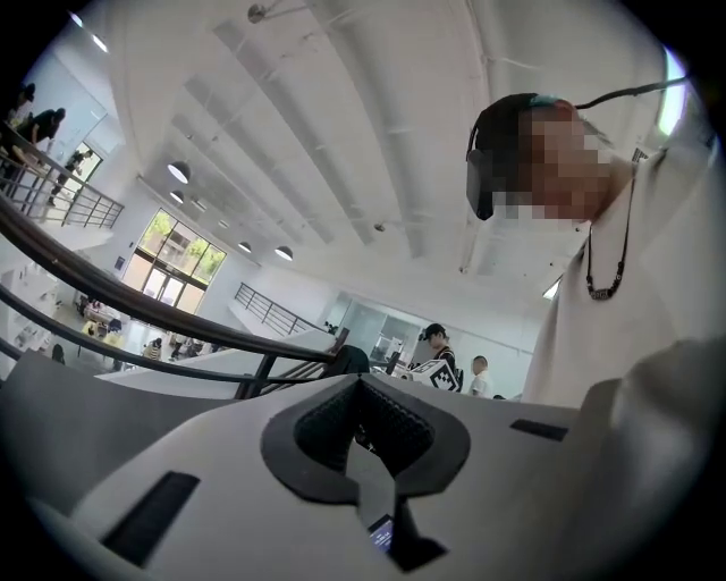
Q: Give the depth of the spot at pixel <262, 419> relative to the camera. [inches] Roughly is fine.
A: 2 in.
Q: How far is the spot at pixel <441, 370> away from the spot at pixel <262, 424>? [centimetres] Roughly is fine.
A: That's roughly 34 cm.
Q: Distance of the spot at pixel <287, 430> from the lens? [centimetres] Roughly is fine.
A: Looks like 5 cm.
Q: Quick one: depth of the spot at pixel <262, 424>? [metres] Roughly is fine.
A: 0.05 m or so.
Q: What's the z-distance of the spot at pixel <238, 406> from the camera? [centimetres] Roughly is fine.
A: That's 6 cm.
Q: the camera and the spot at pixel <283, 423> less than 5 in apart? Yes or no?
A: yes
